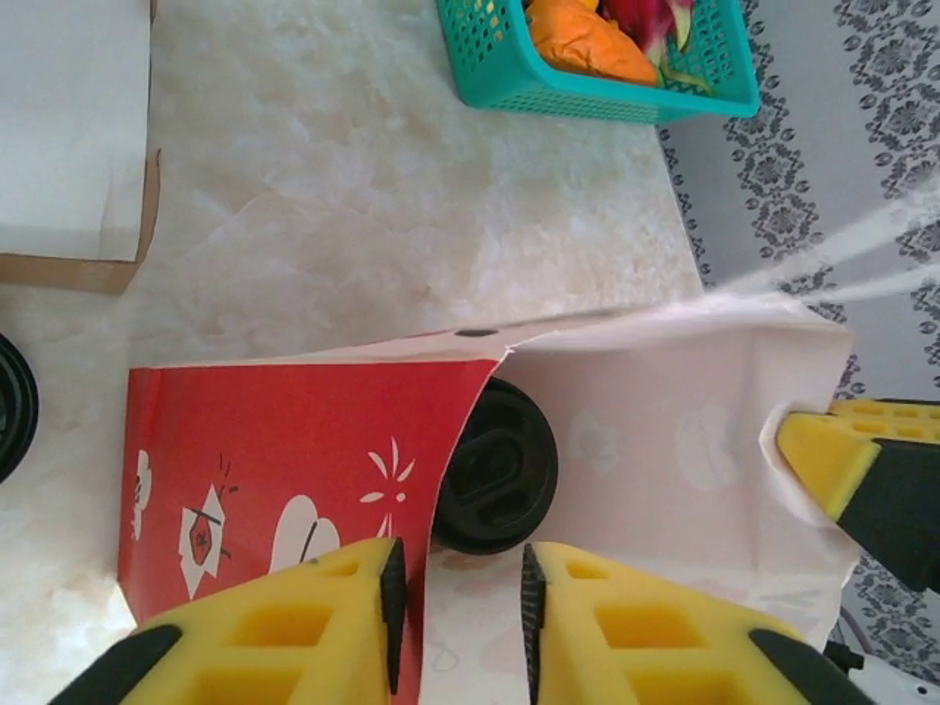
Is the strip of image to the left of the black lid at 27,400 wider than the strip to its right?
No.
In standard image coordinates, is the x value of the paper bag at 266,463 less than half the image width?
Yes.
Which side of the black lid at 27,400 is its near side to the gripper, right or left, as the camera sees it?
Right.
